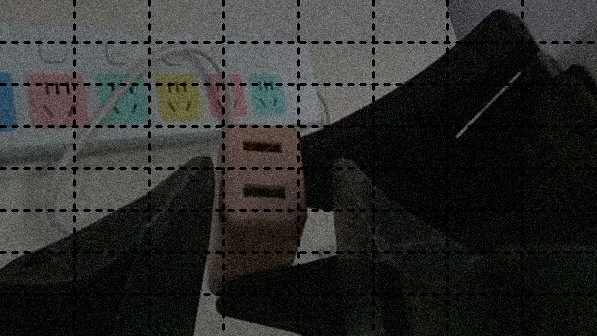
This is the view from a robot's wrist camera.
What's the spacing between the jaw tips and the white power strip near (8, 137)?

Around 20.3 centimeters to the white power strip near (8, 137).

